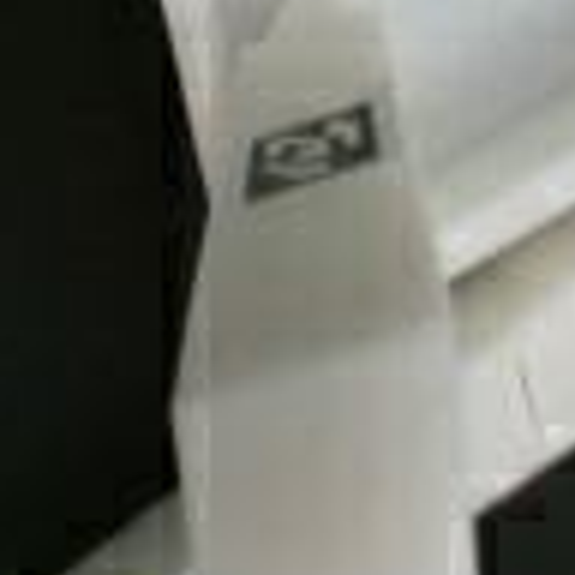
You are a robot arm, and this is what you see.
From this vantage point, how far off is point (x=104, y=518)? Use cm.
24.7 cm

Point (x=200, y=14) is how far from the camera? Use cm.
21.7 cm

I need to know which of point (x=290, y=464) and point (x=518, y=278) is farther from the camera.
point (x=518, y=278)

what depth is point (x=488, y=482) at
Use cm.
21.1 cm

